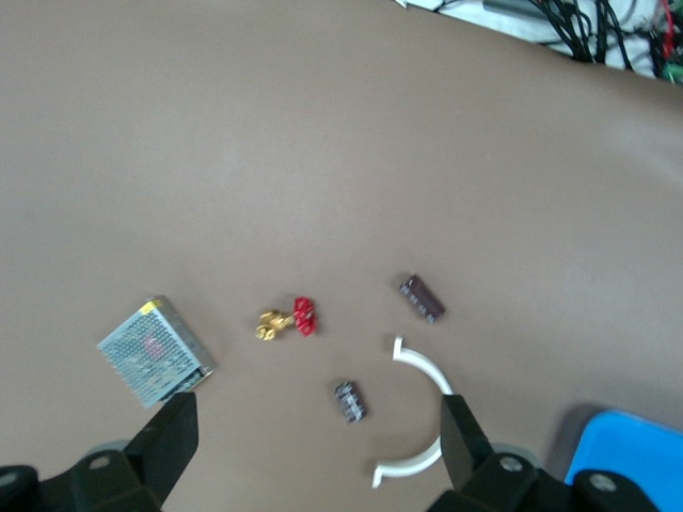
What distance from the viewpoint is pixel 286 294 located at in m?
0.568

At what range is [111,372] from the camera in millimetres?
594

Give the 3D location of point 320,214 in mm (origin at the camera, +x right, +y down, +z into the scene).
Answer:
(-33, -62, 561)

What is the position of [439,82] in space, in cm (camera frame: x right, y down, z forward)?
(12.4, -23.4, 54.2)

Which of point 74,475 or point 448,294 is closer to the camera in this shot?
point 74,475

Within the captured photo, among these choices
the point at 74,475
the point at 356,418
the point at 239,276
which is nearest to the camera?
the point at 74,475

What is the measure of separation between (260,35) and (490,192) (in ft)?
1.233

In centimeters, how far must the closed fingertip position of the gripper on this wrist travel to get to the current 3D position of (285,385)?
42.9

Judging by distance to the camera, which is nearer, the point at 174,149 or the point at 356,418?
the point at 356,418

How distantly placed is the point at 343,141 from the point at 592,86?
328mm

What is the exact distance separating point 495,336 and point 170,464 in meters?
0.489

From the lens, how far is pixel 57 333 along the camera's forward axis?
1.968ft

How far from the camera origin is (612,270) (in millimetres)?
529

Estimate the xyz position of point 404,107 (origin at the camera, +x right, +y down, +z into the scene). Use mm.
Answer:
(80, -203, 547)

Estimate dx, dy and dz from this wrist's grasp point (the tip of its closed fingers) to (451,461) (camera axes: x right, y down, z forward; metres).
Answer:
(0.045, 0.003, -0.030)

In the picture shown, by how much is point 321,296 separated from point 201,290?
0.171 metres

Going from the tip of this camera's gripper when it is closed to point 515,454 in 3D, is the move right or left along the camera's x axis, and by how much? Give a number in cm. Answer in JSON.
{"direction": "right", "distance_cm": 5.5}

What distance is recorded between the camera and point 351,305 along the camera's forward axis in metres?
0.561

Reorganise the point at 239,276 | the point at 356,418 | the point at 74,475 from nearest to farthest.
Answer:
the point at 74,475 < the point at 356,418 < the point at 239,276

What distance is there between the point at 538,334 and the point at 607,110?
0.301 m

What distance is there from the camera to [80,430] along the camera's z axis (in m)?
0.601

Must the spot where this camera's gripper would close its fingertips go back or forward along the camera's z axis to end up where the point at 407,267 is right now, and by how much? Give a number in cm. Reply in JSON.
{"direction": "forward", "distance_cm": 38.8}

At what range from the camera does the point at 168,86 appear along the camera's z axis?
57.4cm

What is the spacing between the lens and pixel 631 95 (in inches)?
20.53

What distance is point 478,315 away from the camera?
546mm

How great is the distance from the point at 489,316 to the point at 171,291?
0.439 metres

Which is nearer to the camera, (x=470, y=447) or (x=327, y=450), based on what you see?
(x=470, y=447)
